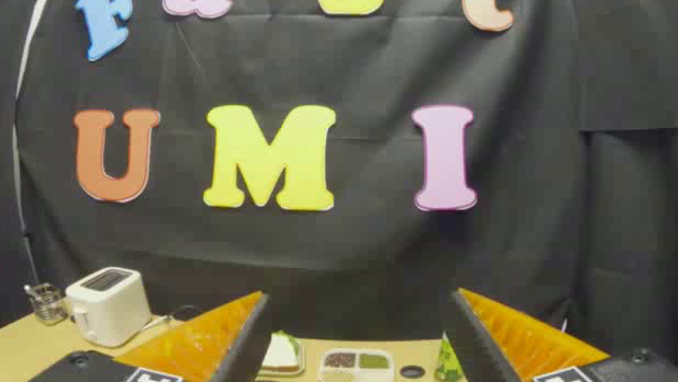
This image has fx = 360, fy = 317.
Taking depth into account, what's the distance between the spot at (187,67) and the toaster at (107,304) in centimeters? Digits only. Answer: 75.6
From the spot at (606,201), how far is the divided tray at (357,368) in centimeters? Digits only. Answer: 81.5
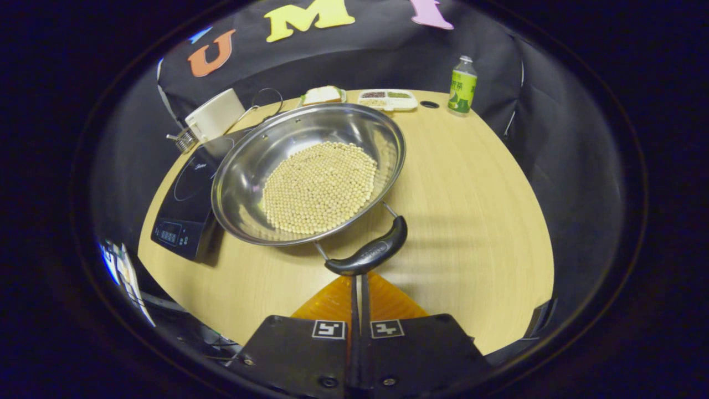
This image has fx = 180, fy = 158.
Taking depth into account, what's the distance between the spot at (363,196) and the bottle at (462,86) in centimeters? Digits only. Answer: 39.0
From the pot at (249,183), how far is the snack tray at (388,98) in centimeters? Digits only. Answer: 42.2
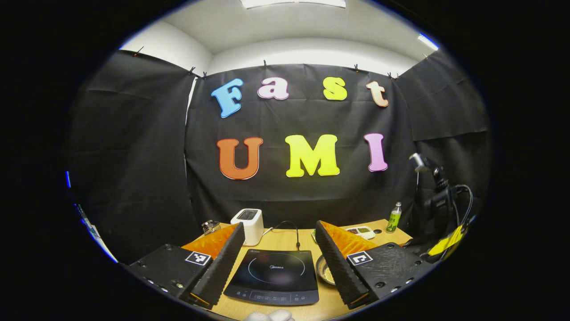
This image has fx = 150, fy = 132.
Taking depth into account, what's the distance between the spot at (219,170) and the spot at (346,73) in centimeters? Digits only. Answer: 126.2
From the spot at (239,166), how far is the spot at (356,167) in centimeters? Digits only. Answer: 75.0
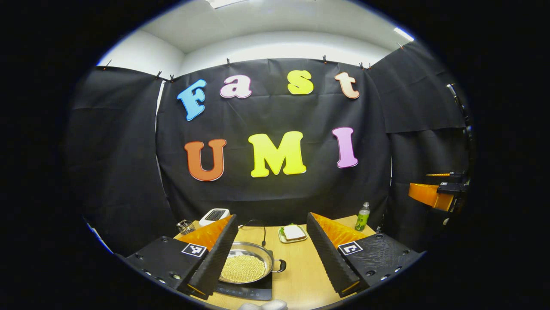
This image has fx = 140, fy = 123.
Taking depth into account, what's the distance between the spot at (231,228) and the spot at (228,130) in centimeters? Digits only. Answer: 79.0
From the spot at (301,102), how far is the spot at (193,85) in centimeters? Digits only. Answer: 82.8
